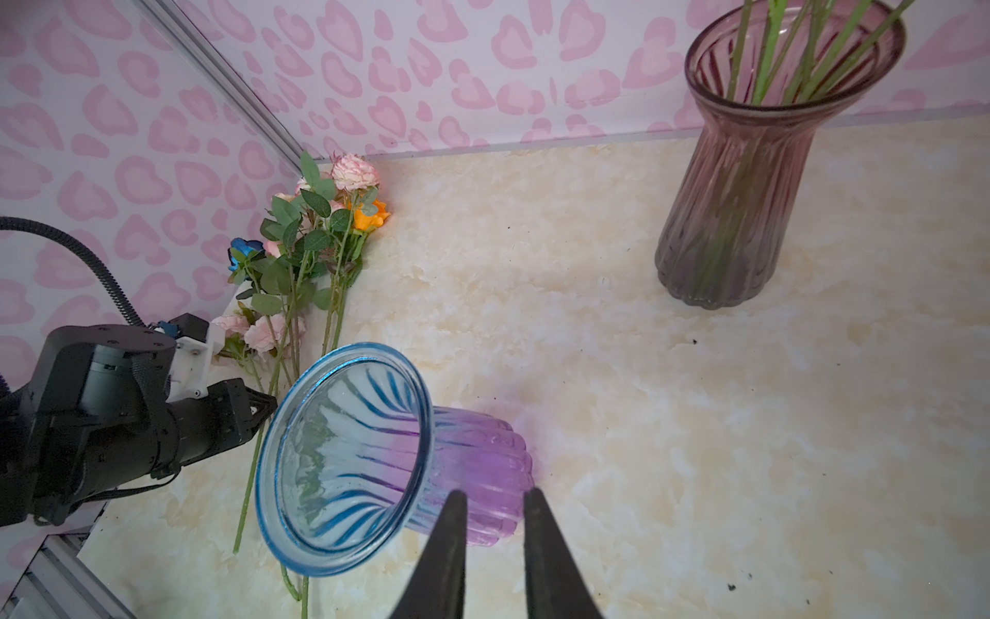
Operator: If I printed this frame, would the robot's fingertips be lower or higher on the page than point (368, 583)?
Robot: In the frame, the robot's fingertips appear higher than point (368, 583).
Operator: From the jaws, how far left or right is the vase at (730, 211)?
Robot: Roughly 18.2 centimetres right for the vase at (730, 211).
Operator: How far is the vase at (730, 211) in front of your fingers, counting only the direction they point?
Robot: That'd be 20.0 centimetres.
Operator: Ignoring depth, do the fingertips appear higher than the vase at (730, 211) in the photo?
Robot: No.
